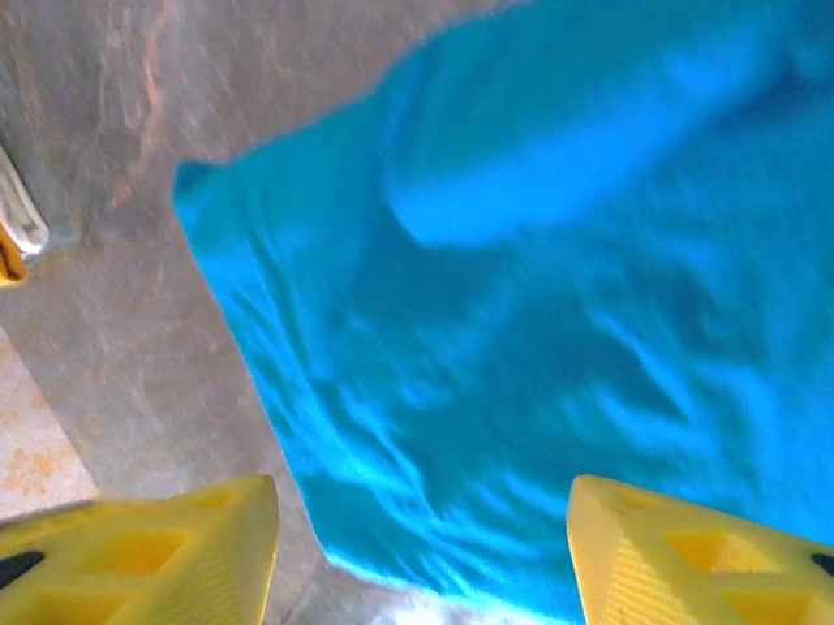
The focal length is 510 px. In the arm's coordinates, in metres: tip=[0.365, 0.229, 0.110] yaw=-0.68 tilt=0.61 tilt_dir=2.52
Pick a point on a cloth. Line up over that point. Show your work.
Cloth: pixel (540, 266)
Spot straight below the gripper: (555, 350)
Error right in the picture: about -0.005 m
Error up in the picture: about 0.024 m
Picture right, in the arm's axes = (cos(yaw), sin(yaw)) = (cos(-0.68), sin(-0.68)) = (0.778, -0.629)
Picture up, in the arm's axes = (-sin(yaw), cos(yaw)) = (0.629, 0.778)
Move = error right * picture right + error up * picture up = -0.005 * (0.778, -0.629) + 0.024 * (0.629, 0.778) = (0.011, 0.022) m
New position = tip + move = (0.365, 0.229) + (0.011, 0.022) = (0.376, 0.251) m
Distance to move = sqrt(0.011^2 + 0.022^2) = 0.025 m
Already lined up (within 0.02 m)? 0.025 >= 0.02, so no
